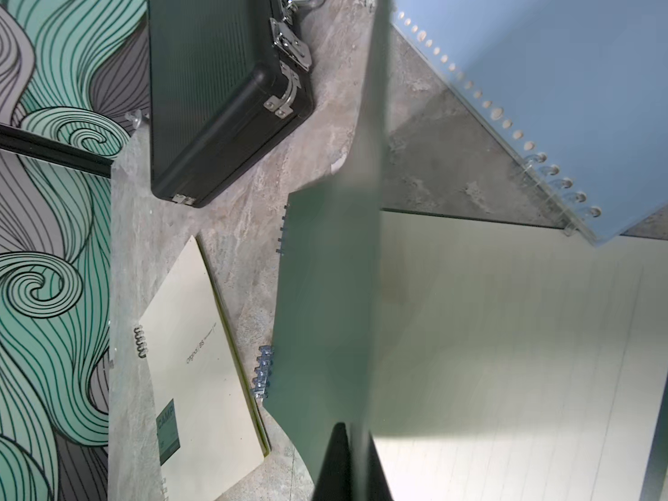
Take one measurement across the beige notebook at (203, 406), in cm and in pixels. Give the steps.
Real span ≈ 26.5 cm
Edge pixels: (177, 260), (219, 495)
Span in the image = √((219 - 177)² + (495 - 260)²) = 239 px
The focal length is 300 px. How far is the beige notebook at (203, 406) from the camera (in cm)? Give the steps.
Distance = focal length × real span / span in the image = 300 × 26.5 / 239 = 33.3 cm
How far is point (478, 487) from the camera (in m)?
0.174
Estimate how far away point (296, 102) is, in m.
0.266
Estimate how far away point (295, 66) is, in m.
0.271
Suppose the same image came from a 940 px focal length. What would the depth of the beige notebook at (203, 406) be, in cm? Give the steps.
Distance = focal length × real span / span in the image = 940 × 26.5 / 239 = 104.2 cm
